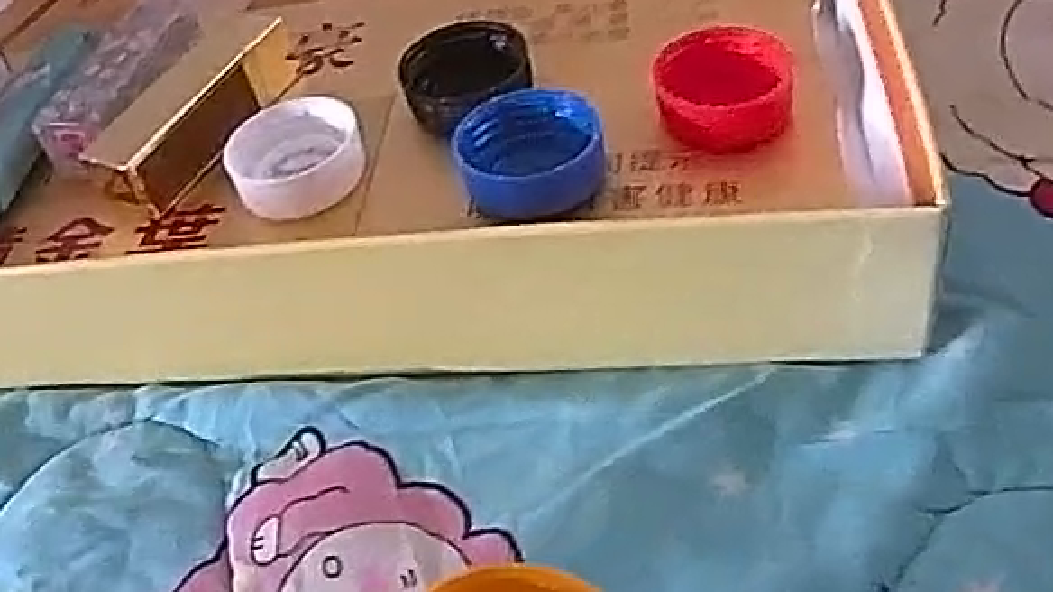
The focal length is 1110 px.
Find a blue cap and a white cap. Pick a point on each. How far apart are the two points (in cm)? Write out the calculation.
Blue cap: at (531, 156), depth ~ 23.1 cm
White cap: at (302, 156), depth ~ 24.4 cm
Gap across the image ~ 5.2 cm
Depth gap = 24.4 - 23.1 = 1.3 cm
Distance = sqrt(gap across the image**2 + depth gap**2) = sqrt(5.2**2 + 1.3**2) = 5.4 cm
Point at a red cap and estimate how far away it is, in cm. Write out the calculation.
Pixel: (722, 82)
Edges: (653, 89), (792, 89)
Size in the image = 792 - 653 = 139 px
Physical size ~ 3.1 cm
Depth = focal length * physical size / size in the image = 1110 * 3.1 / 139 = 24.8 cm
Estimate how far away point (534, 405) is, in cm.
19.2
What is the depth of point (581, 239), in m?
0.174
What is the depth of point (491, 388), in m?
0.197
